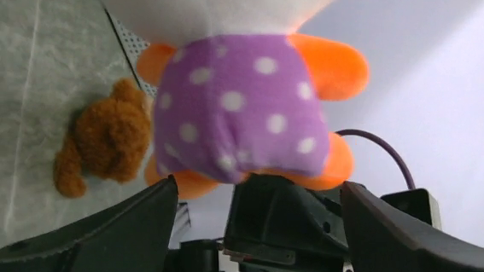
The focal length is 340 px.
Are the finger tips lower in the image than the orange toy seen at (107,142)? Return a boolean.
true
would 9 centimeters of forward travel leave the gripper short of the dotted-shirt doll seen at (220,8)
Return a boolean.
false
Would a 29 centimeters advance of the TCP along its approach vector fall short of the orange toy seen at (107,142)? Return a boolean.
false
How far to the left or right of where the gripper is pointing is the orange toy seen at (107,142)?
left by 21.0 centimeters
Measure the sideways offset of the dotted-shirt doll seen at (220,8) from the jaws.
left by 1.4 centimeters
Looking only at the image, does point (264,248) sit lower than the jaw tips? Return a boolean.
true
